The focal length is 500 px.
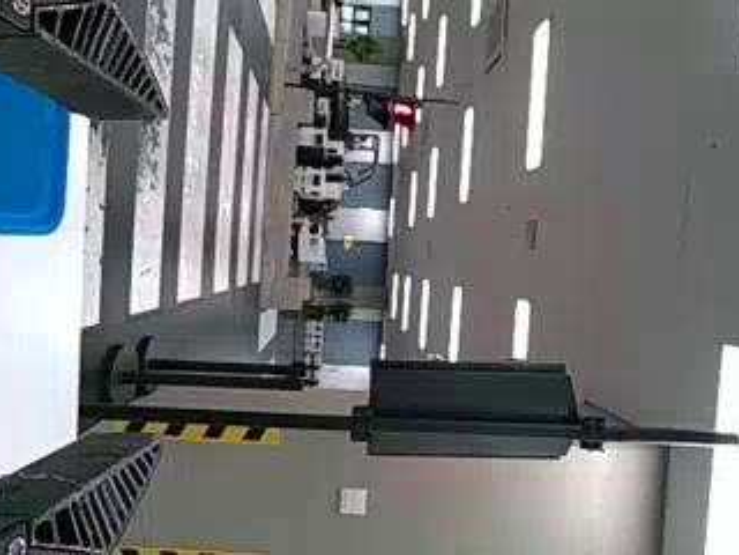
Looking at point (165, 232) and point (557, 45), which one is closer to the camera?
point (165, 232)

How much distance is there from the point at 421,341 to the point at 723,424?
6.21m

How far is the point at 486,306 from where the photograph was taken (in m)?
5.29

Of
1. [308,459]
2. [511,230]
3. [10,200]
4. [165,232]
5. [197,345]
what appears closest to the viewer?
[10,200]

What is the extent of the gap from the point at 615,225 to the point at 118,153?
2677 mm

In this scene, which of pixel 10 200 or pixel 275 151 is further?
pixel 275 151

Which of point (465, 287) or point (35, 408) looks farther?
point (465, 287)

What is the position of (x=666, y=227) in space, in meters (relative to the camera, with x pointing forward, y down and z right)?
(2.507, -0.247, 1.469)

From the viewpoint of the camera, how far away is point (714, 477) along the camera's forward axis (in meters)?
2.11

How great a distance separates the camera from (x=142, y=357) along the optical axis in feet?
8.26

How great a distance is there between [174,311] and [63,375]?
263.6 centimetres

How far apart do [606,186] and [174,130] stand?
8.461ft

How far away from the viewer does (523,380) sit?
5.665 feet

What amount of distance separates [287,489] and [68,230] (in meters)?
2.06

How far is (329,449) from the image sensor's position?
2292mm

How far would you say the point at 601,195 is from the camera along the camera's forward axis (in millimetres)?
3136

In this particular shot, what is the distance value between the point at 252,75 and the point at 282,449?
12.481 feet

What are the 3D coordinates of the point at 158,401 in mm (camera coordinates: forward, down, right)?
(2429, 610, -1043)

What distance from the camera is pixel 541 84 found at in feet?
13.55

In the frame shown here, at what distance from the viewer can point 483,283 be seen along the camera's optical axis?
212.18 inches

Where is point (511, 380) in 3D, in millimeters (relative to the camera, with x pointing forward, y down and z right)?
(1724, 352, 484)

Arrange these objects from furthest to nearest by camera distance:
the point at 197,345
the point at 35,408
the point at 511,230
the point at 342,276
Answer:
the point at 342,276, the point at 511,230, the point at 197,345, the point at 35,408

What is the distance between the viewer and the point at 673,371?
240.5 centimetres
